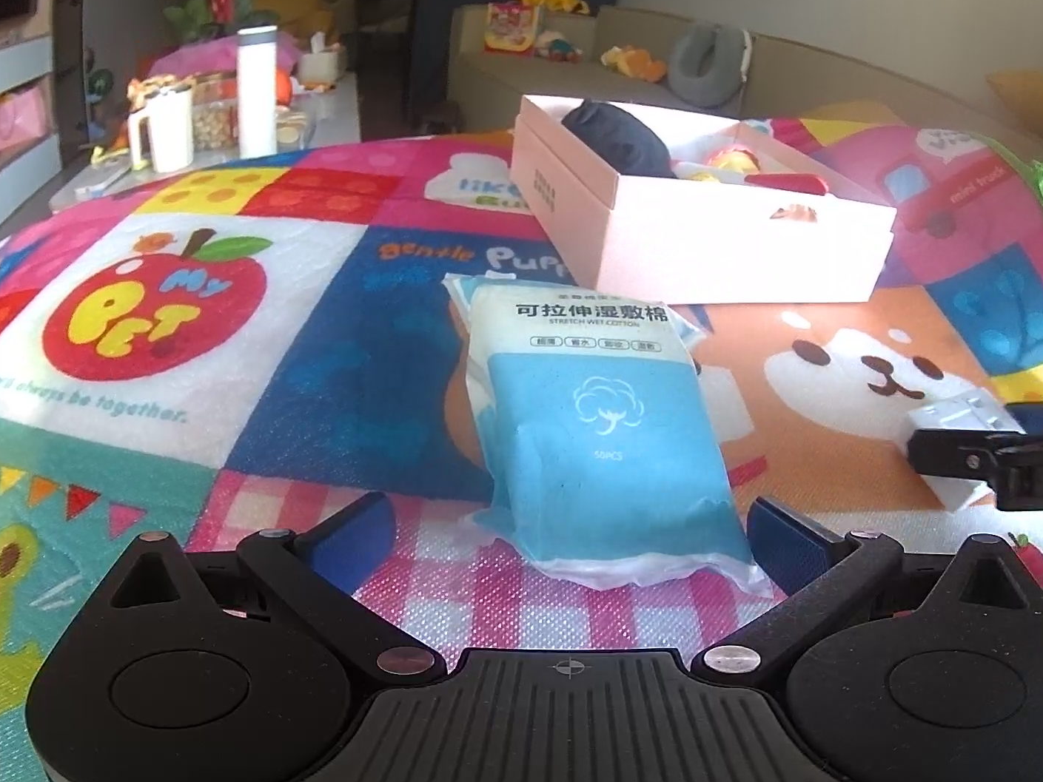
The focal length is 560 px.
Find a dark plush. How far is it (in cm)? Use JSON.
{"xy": [622, 139], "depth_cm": 34.1}
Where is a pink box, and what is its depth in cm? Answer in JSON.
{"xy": [654, 239], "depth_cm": 25.7}
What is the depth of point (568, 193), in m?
0.29
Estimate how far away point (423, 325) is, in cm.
24.1
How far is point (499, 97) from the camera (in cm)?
158.4
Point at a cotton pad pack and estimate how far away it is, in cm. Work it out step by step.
Pixel: (597, 436)
Opposite edges: (482, 447), (708, 418)
Size in pixels = sqrt((708 - 482)^2 + (447 - 418)^2) = 228 px
Real size: about 6.1 cm
Depth = focal length * real size / size in pixels = 560 * 6.1 / 228 = 15.0 cm
